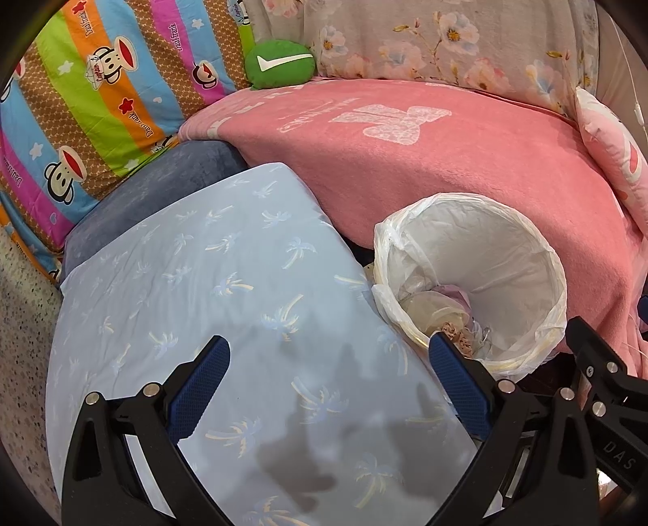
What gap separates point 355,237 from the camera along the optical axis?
53.8 centimetres

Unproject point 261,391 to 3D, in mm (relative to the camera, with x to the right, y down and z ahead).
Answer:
(-63, 116, 200)

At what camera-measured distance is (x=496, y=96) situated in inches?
23.09

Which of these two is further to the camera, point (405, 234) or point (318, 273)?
point (405, 234)

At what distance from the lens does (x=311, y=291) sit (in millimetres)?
265

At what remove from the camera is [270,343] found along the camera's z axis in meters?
0.231

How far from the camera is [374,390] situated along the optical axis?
189 millimetres

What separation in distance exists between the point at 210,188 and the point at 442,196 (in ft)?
1.443

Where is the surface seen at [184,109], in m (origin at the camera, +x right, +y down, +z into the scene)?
(-0.636, -0.679, 0.799)

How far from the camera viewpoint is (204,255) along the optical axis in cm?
33.1

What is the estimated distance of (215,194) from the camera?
44.7 centimetres

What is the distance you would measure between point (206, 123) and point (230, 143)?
21.8 cm

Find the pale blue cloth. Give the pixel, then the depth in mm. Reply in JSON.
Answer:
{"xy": [227, 283], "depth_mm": 289}

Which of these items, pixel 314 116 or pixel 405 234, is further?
pixel 314 116

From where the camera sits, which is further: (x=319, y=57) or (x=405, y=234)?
(x=319, y=57)

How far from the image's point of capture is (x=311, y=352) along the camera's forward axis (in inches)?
8.66

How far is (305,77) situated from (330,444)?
1344 millimetres

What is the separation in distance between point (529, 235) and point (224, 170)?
32.50 inches
